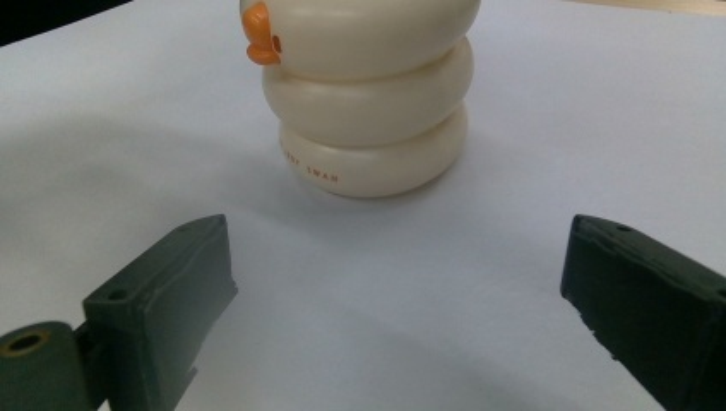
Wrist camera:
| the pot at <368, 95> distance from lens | 14.7 cm |
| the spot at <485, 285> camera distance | 15.2 cm |
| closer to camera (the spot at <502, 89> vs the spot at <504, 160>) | the spot at <504, 160> |
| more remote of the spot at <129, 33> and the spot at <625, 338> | the spot at <129, 33> |
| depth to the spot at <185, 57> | 34.6 cm |
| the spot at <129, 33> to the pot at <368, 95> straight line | 39.9 cm |
